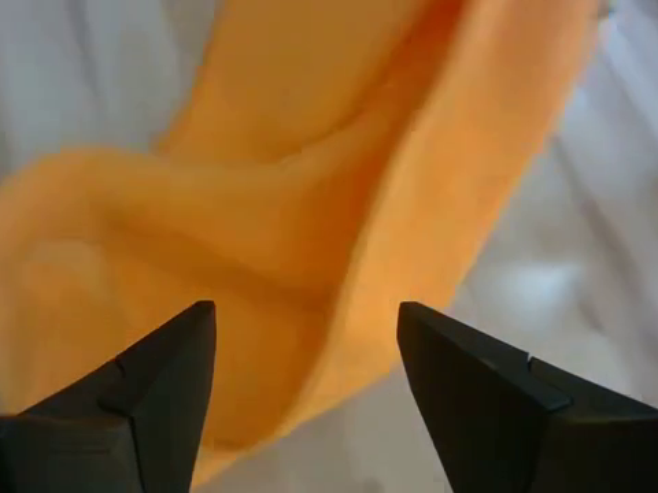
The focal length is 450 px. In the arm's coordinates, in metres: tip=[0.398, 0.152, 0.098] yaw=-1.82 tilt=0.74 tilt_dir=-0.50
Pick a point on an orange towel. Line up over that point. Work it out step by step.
Orange towel: at (305, 210)
Where the gripper would land: (253, 361)
Offset right in the image ≈ 0.019 m
Offset up in the image ≈ 0.067 m
Image right, in the arm's axes = (cos(yaw), sin(yaw)) = (cos(-1.82), sin(-1.82)) = (-0.247, -0.969)
Image up, in the arm's axes = (-sin(yaw), cos(yaw)) = (0.969, -0.247)
Move = offset right * image right + offset up * image up = 0.019 * (-0.247, -0.969) + 0.067 * (0.969, -0.247) = (0.060, -0.035) m
Target = tip + move = (0.398, 0.152) + (0.060, -0.035) = (0.458, 0.117) m
Length of the move = sqrt(0.060^2 + (-0.035)^2) = 0.069 m
Lined up to begin with (within 0.02 m)? 0.069 >= 0.02, so no
